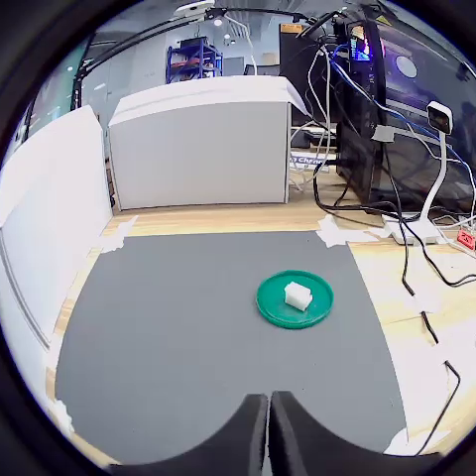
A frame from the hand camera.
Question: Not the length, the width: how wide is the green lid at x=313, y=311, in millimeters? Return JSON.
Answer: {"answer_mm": 87}

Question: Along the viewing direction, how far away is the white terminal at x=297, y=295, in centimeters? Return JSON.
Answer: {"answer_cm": 30.2}

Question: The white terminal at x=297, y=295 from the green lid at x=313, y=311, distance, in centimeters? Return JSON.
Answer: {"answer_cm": 2.6}

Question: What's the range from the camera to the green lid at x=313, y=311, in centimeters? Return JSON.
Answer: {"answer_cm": 29.5}

